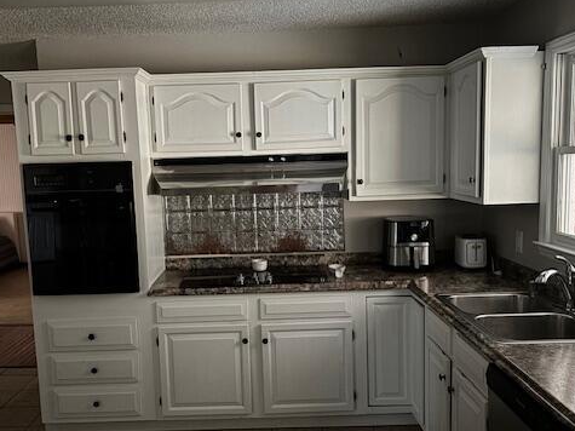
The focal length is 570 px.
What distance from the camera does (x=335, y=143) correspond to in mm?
3535

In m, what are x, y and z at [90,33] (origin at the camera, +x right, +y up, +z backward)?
(-1.25, 1.15, -3.60)

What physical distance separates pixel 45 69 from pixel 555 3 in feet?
9.84

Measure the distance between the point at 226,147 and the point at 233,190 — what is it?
1.04 feet

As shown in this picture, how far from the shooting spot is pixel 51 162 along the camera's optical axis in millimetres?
3186

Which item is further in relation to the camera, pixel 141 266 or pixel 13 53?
pixel 13 53

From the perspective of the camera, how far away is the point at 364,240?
12.9 ft

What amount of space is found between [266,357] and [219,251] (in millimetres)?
885

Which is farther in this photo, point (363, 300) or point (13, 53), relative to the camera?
point (13, 53)

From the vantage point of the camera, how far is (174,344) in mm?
3281

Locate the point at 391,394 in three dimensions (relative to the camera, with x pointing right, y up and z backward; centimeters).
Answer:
(61, -106, -339)

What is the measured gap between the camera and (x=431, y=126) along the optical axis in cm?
355

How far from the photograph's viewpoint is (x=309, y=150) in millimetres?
3527

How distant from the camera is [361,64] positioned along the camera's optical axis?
3.82m

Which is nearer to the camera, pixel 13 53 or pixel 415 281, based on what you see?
pixel 415 281

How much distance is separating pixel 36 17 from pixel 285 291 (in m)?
2.08

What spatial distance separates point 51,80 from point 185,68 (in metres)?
0.90

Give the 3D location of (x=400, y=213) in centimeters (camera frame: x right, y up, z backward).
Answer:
(76, 1, -395)

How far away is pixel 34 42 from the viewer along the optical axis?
3815 mm

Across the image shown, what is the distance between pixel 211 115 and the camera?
3.46 meters

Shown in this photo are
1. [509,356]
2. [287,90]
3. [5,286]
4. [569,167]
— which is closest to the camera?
[509,356]

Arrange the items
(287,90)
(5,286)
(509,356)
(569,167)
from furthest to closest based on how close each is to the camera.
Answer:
(5,286) → (287,90) → (569,167) → (509,356)

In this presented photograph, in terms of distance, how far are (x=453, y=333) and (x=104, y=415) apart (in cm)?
208
